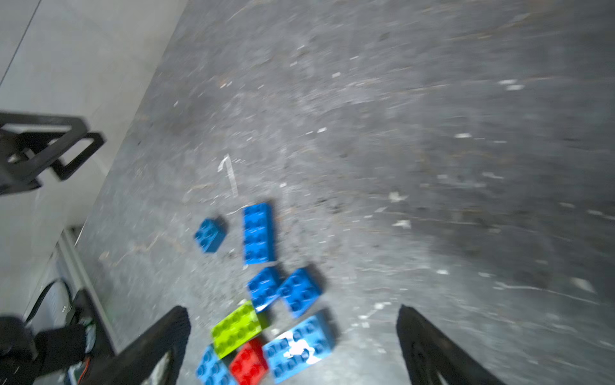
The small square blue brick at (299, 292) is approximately 3.4cm in width.
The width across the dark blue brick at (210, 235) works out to 3.5cm.
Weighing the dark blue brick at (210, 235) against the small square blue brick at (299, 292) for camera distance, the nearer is the small square blue brick.
